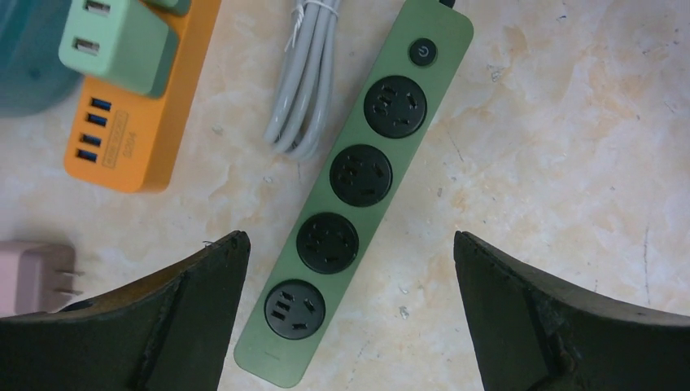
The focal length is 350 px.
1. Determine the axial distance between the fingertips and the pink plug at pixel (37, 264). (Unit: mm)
22
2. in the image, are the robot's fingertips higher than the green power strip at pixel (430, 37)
No
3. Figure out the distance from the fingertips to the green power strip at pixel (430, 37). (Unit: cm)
13.2
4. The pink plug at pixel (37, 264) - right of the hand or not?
No
